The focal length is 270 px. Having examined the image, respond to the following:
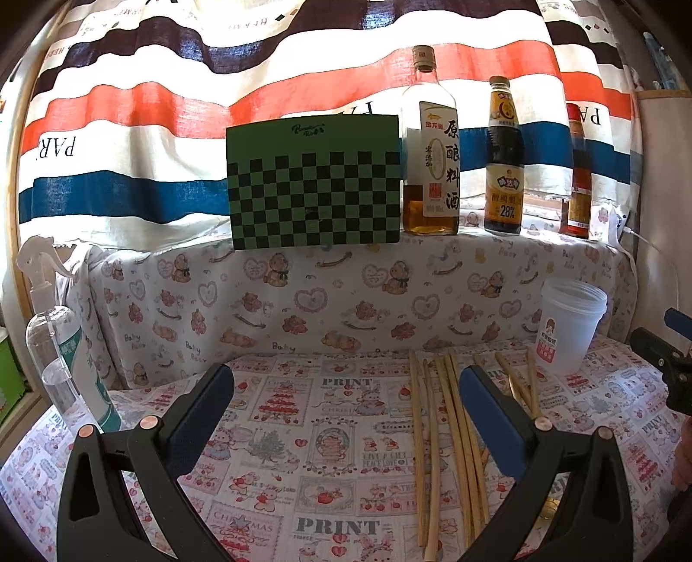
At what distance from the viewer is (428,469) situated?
0.531 ft

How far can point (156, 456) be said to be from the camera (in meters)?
0.047

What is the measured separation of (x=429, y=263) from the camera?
288mm

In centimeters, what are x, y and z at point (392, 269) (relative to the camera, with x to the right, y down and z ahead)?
(5.2, -2.1, 28.7)

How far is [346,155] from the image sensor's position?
0.749ft

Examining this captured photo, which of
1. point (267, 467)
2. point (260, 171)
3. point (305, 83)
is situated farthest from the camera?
point (305, 83)

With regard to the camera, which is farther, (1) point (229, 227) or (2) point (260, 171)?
(1) point (229, 227)

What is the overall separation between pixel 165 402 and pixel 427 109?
0.468 meters

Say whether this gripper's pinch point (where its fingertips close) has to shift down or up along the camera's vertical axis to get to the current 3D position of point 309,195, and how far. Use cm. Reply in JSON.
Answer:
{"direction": "up", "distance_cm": 12.5}

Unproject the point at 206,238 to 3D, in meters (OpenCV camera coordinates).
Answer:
(-0.178, -0.065, 0.307)

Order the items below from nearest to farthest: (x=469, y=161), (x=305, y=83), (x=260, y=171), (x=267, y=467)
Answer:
(x=267, y=467), (x=260, y=171), (x=305, y=83), (x=469, y=161)

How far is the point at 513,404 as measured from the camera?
6.9cm

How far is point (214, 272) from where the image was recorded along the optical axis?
0.944ft

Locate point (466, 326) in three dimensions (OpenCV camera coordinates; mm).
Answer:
(159, 49, 318)

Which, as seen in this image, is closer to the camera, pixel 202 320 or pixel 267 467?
pixel 267 467

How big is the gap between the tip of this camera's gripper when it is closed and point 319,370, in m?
0.181

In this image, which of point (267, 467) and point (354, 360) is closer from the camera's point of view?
point (267, 467)

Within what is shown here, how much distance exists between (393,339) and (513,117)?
1.165 feet

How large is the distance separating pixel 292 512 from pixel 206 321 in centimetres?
24.6

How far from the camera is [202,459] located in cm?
16.4

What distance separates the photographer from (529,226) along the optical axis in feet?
1.245

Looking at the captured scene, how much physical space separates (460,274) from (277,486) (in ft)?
0.946

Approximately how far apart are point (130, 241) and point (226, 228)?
139mm

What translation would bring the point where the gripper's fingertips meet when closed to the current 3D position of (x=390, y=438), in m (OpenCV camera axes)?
(0.040, 0.093, 0.068)

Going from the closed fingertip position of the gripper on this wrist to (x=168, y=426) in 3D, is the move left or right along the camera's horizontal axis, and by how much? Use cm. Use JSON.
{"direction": "left", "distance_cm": 5.3}

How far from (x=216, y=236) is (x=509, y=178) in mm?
397

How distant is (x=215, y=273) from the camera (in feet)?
0.944
